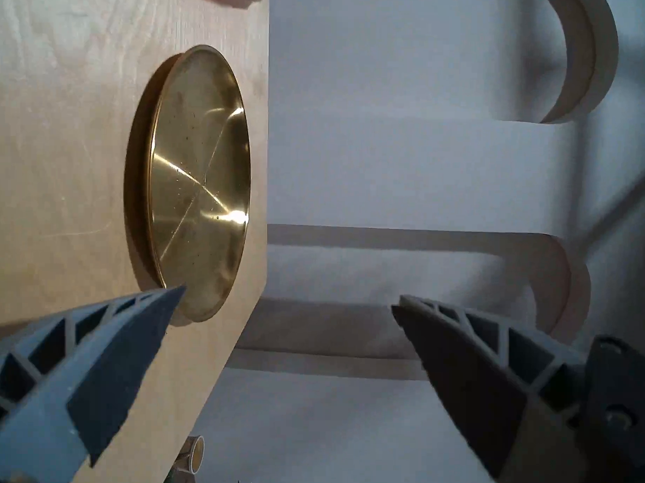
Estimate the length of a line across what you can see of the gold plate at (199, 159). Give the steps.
Physical size ≈ 22.1 cm
Opposite edges: (197, 46), (197, 321)
Apparent size = 321 − 46 = 275 px
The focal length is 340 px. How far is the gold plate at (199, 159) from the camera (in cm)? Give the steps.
Depth = focal length × physical size / apparent size = 340 × 22.1 / 275 = 27.3 cm
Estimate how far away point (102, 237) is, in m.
0.172
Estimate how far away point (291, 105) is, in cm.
167.0
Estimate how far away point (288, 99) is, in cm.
166.9
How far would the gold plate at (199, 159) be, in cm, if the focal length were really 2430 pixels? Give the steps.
Depth = focal length × physical size / apparent size = 2430 × 22.1 / 275 = 195.3 cm
